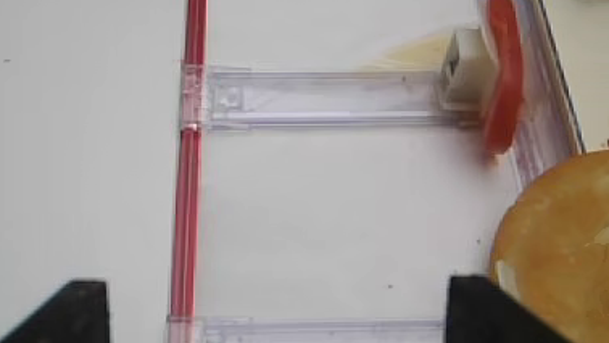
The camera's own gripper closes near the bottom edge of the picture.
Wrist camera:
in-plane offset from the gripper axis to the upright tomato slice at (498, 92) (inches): right: 4.0; down: 1.3
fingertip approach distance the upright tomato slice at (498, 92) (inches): 9.1
